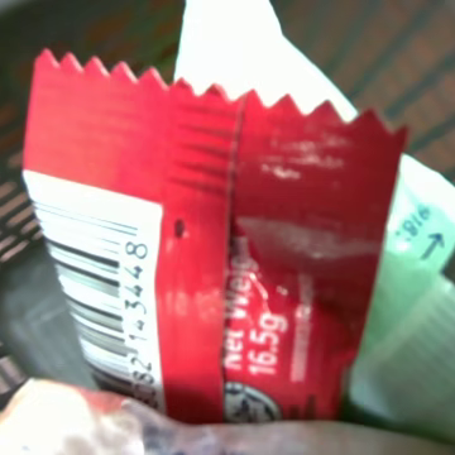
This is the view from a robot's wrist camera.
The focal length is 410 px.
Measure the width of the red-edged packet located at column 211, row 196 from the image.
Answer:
Around 5.6 cm across.
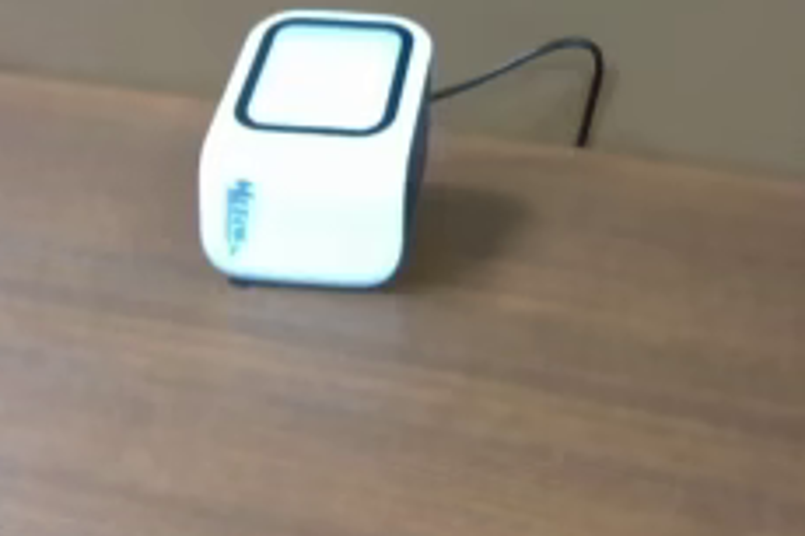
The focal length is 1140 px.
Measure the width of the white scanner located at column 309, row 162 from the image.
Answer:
Around 9.2 cm across.
